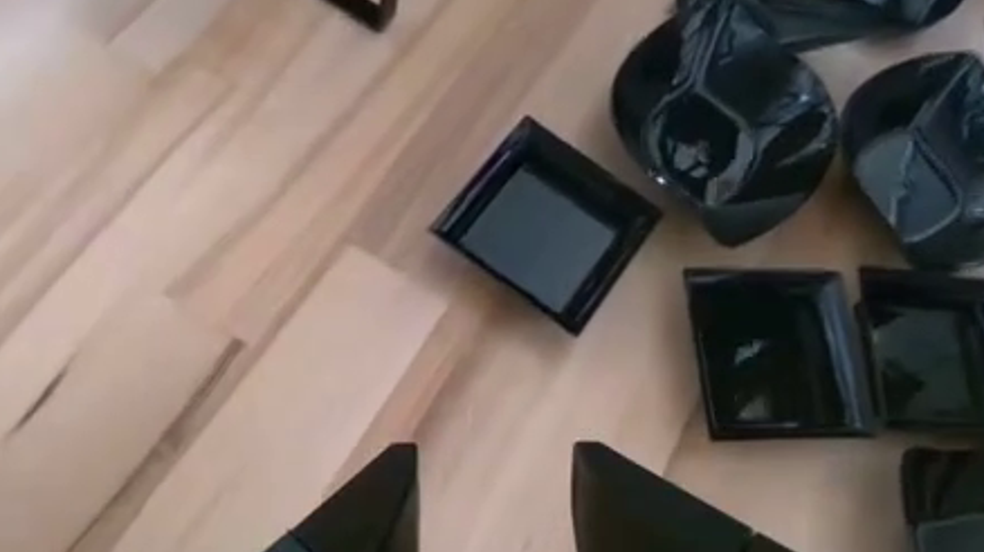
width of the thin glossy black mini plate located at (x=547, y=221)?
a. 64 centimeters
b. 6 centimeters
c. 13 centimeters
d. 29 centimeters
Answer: b
